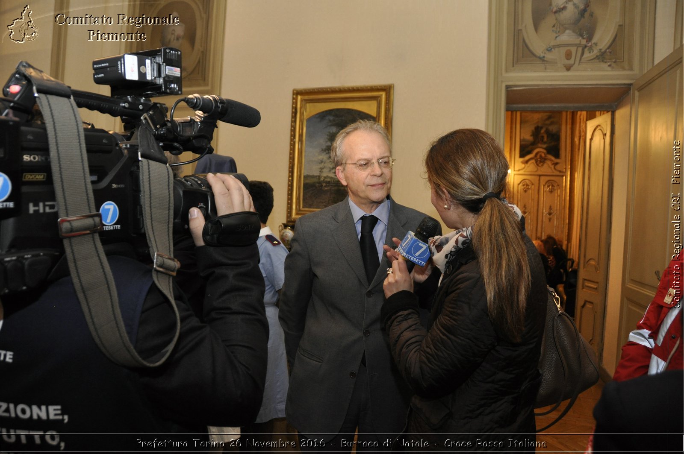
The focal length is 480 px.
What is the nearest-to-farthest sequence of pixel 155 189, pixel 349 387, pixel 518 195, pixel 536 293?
pixel 155 189 → pixel 536 293 → pixel 349 387 → pixel 518 195

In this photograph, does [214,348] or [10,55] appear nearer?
[214,348]

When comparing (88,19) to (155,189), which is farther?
(88,19)

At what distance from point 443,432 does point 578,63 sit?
3.95 metres

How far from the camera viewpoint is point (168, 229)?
89 cm

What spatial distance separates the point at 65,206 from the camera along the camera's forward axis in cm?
73

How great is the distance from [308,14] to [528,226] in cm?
690

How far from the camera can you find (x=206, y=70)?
527 cm

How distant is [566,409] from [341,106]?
3703 mm

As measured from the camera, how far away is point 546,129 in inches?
386

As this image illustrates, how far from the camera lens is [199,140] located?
1101mm

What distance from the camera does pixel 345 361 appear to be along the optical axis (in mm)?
2010

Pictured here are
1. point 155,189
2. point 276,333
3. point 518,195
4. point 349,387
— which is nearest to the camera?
point 155,189

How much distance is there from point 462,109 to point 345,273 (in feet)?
9.26

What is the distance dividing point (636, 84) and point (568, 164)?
5.92 meters

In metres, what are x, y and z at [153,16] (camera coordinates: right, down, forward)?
(-2.09, -2.33, 5.31)

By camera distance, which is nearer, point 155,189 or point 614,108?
point 155,189

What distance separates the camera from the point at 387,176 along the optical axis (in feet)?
7.47

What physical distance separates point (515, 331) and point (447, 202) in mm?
449

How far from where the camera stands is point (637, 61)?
13.7 ft

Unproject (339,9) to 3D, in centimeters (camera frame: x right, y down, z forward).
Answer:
(-2, -217, 476)

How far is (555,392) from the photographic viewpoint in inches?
62.8

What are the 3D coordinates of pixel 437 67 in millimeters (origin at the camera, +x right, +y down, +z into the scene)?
(885, -1487, 4453)
